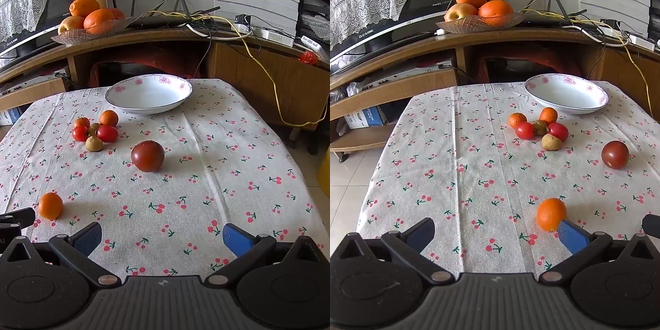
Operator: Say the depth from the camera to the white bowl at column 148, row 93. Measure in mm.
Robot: 414 millimetres.
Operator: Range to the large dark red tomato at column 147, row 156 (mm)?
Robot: 230 millimetres.
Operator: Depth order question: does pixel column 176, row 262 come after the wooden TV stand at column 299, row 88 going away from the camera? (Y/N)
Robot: N.
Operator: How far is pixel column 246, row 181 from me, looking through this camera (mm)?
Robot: 227 millimetres.
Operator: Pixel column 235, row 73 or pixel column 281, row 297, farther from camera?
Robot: Pixel column 235, row 73.
